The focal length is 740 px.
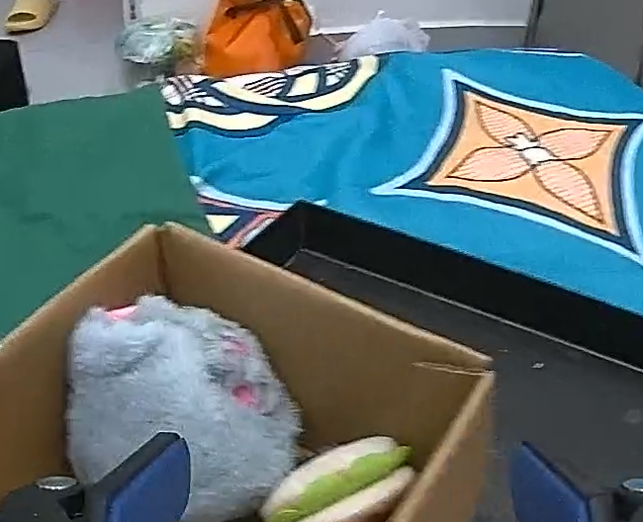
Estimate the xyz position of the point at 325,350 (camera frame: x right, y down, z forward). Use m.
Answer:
(0.002, 0.033, 0.267)

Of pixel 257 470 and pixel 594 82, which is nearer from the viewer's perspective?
pixel 257 470

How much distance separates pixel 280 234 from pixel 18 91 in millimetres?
925

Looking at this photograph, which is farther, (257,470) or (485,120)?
(485,120)

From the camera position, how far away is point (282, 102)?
1.807 ft

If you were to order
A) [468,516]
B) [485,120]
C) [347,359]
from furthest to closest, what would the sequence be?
[485,120] > [347,359] > [468,516]

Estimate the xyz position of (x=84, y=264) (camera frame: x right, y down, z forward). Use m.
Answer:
(-0.140, 0.002, 0.419)

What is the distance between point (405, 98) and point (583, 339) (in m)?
0.267

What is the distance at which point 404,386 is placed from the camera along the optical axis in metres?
0.255

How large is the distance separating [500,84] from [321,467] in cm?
42.0

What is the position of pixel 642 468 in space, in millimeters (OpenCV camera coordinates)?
(145, 94, 303)

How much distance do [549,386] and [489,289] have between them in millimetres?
60

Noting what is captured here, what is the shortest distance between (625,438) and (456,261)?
12.5 centimetres

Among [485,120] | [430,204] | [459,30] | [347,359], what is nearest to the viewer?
[347,359]

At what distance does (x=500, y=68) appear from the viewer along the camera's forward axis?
0.599 m

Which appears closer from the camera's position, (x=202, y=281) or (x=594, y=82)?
(x=202, y=281)

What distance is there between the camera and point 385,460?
0.252m

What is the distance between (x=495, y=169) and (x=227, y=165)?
0.181m

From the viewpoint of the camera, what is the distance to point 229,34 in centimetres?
129.9

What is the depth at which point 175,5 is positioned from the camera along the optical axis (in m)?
1.403

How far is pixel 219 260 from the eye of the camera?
0.905ft

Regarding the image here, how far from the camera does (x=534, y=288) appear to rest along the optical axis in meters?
0.358

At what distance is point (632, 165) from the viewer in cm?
48.8
